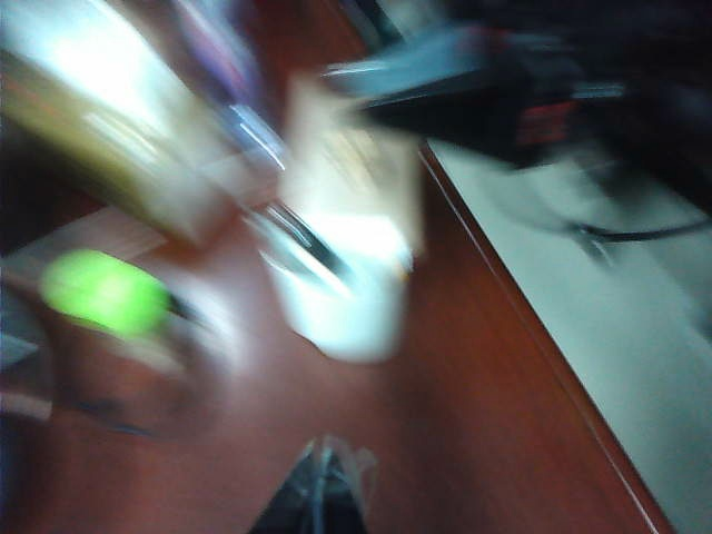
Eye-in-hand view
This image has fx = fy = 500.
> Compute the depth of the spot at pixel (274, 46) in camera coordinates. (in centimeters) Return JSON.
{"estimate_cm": 67.8}
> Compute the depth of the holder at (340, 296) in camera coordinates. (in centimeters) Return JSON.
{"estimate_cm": 35.7}
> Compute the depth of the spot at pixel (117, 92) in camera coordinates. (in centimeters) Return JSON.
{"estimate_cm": 45.8}
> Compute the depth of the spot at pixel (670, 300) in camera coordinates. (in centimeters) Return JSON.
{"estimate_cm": 130.4}
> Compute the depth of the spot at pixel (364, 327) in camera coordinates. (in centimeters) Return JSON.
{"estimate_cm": 38.4}
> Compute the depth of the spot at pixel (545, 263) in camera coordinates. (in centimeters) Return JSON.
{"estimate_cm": 139.0}
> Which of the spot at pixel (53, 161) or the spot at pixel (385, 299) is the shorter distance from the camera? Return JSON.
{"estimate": "spot at pixel (385, 299)"}
